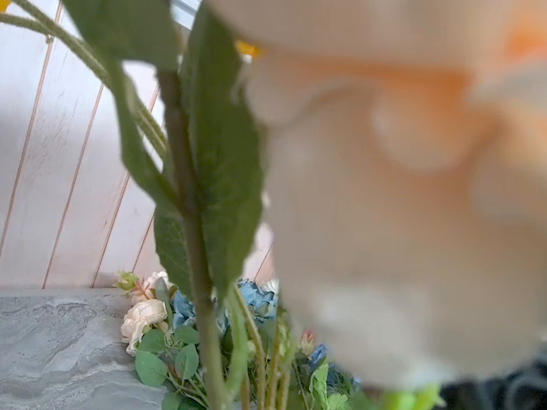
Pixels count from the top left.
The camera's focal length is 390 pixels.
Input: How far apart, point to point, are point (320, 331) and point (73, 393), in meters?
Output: approx. 0.406 m
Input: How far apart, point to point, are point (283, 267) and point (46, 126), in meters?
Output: approx. 0.445 m
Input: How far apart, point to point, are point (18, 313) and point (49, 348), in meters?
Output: approx. 0.061 m
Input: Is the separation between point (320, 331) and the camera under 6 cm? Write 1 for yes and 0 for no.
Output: 0
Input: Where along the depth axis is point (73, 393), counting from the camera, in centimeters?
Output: approx. 37.4 cm
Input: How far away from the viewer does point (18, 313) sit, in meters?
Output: approx. 0.416 m
